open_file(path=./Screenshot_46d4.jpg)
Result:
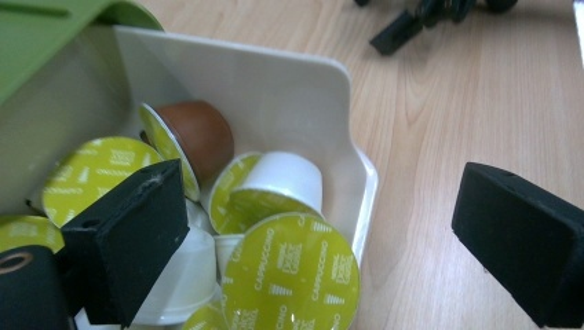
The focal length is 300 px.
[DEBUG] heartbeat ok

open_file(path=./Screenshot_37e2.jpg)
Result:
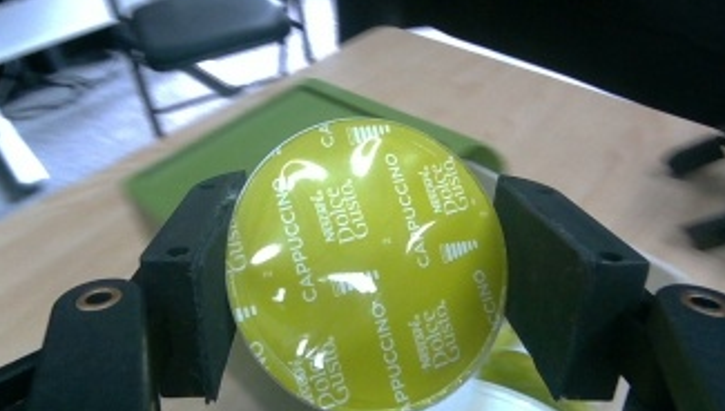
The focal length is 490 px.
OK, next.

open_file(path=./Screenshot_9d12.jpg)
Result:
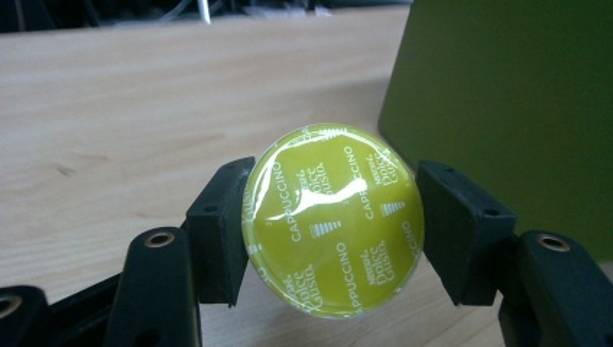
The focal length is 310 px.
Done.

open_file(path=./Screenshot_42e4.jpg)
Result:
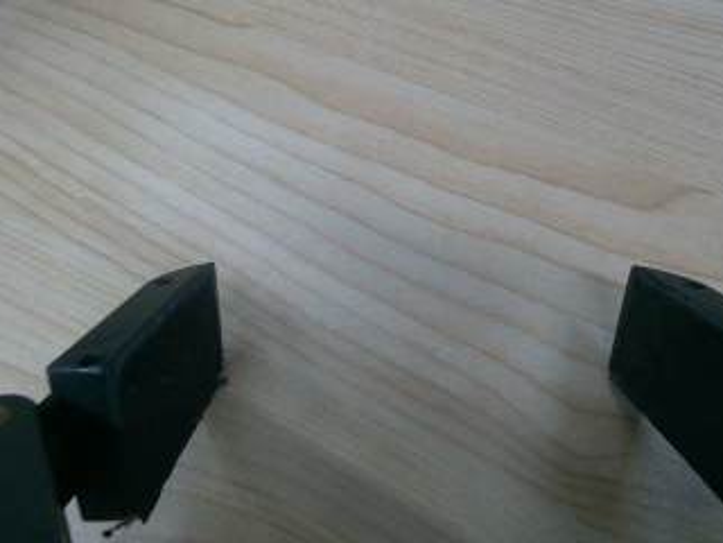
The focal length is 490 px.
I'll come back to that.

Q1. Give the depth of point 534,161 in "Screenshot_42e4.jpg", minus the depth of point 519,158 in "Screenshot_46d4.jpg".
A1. -8.6 centimetres

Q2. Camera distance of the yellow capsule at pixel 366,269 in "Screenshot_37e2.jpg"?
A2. ~8.7 centimetres

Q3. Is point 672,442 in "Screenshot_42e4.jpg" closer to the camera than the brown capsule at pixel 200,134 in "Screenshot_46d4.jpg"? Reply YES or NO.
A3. YES

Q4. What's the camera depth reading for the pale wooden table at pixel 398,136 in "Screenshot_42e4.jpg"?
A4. ~13.1 centimetres

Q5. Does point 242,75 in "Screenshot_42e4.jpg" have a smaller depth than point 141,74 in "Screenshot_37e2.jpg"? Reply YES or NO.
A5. YES

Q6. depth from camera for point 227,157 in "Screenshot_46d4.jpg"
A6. ~15.3 centimetres

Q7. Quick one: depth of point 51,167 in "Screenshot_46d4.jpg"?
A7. ~13.9 centimetres

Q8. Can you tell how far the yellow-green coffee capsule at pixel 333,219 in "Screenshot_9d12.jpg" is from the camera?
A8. ~8.8 centimetres

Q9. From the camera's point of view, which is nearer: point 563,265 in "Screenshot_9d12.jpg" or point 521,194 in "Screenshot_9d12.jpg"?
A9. point 563,265 in "Screenshot_9d12.jpg"

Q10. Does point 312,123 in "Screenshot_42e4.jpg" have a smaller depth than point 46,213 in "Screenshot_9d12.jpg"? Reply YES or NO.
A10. YES

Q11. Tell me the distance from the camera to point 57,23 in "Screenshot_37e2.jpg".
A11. ~148.5 centimetres

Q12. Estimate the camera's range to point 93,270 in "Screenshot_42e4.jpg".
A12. ~11.8 centimetres

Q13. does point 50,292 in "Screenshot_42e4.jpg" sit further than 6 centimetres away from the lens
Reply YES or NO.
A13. YES

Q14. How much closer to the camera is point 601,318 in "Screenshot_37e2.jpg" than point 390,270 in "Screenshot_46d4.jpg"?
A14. 10.6 centimetres

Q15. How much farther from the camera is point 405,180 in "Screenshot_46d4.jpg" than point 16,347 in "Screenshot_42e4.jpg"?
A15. 10.1 centimetres

